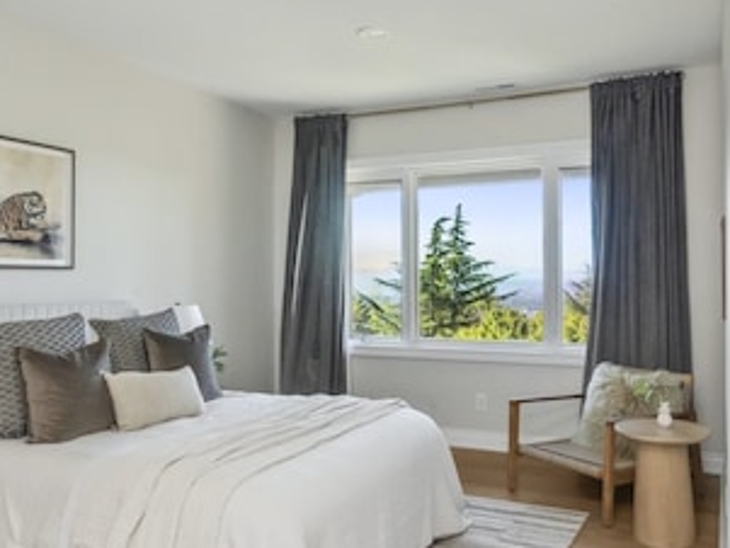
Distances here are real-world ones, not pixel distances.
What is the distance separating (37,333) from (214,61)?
1986mm

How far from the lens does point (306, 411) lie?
3035mm

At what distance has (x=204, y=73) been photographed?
4445 mm

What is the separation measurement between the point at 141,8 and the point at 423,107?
2.11 metres

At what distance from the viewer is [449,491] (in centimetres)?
303

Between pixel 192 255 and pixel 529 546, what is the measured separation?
9.80 ft

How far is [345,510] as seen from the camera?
2167 millimetres

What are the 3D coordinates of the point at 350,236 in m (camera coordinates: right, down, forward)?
(-0.08, -0.27, 5.33)

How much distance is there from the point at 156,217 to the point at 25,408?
196 cm

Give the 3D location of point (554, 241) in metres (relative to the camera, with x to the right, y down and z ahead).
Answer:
(1.36, -0.22, 4.57)

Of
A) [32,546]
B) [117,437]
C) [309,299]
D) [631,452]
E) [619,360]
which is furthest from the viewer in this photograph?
[309,299]

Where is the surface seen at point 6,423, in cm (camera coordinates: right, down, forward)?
(-136, 59, 266)

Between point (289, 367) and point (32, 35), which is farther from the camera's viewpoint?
point (289, 367)

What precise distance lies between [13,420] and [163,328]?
1056 mm

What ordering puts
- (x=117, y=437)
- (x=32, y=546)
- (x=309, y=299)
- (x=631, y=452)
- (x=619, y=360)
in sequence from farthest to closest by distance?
1. (x=309, y=299)
2. (x=619, y=360)
3. (x=631, y=452)
4. (x=117, y=437)
5. (x=32, y=546)

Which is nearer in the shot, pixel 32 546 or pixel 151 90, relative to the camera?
pixel 32 546

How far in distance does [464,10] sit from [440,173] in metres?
1.73

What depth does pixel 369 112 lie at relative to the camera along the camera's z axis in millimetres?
5147

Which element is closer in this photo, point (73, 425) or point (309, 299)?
point (73, 425)

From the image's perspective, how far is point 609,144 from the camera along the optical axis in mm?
4246

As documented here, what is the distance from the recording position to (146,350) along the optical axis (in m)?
3.37

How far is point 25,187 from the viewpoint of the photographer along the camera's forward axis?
3663mm

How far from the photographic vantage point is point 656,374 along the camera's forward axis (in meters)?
3.64
